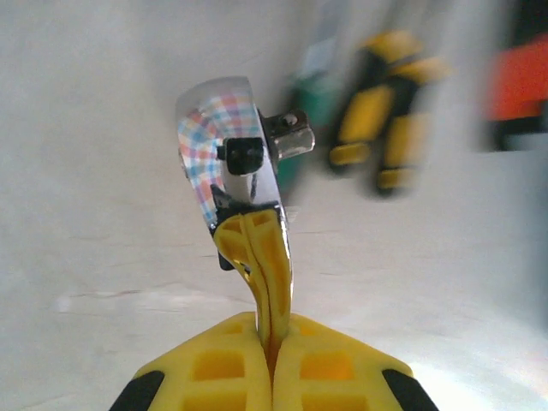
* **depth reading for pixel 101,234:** 0.137 m.
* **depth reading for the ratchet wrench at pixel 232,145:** 0.070 m.
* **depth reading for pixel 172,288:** 0.151 m.
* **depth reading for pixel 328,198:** 0.158 m.
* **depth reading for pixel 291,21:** 0.134 m.
